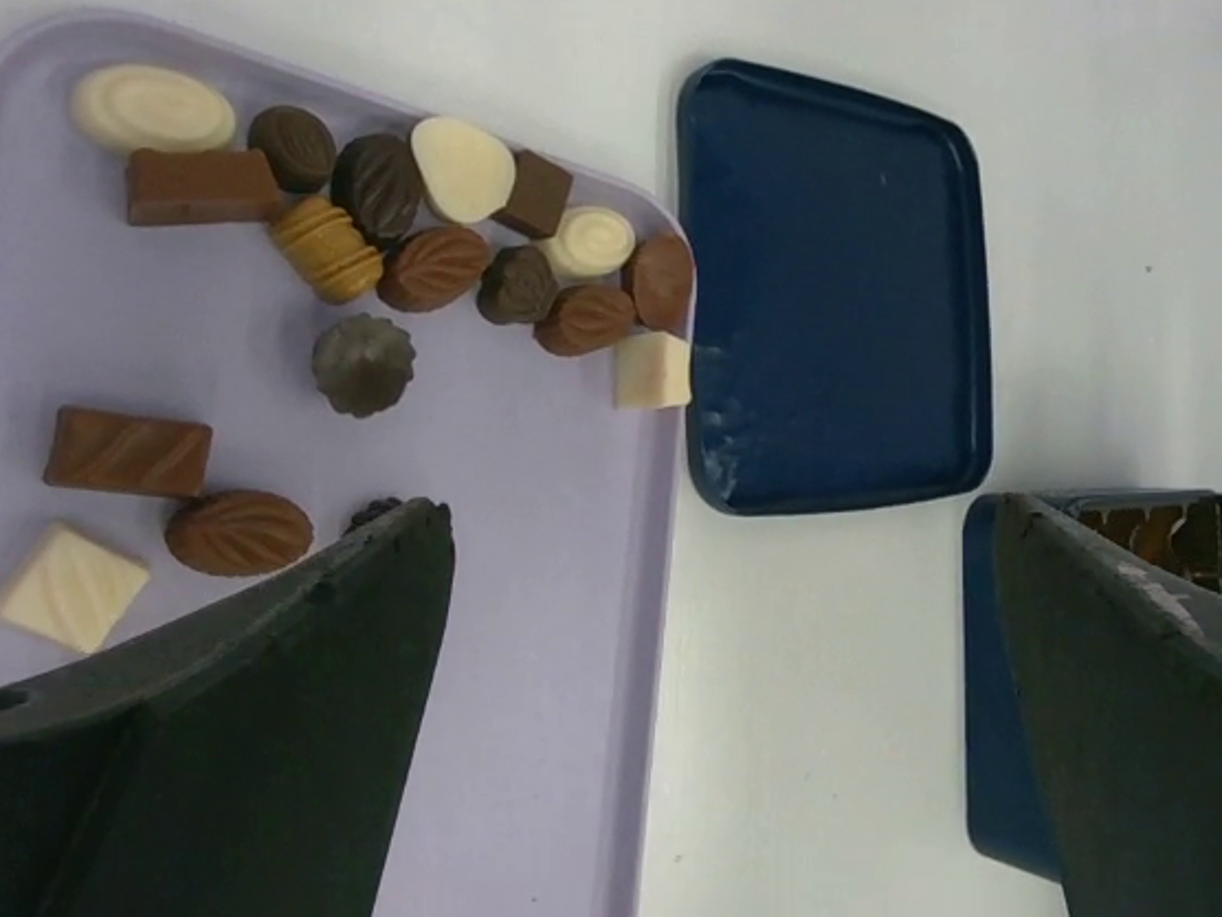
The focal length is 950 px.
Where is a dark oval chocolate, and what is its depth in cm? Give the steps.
Location: (376, 190)
Endpoints: (345, 146), (413, 218)
Size in pixels = sqrt((413 - 345)^2 + (218 - 146)^2) = 99 px
Actual size: about 2.9 cm
Depth = focal length * actual size / size in pixels = 950 * 2.9 / 99 = 27.8 cm
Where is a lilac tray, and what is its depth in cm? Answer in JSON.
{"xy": [157, 322], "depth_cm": 25.7}
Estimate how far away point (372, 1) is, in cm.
30.1
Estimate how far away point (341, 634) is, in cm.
10.4
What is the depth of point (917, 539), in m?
0.46
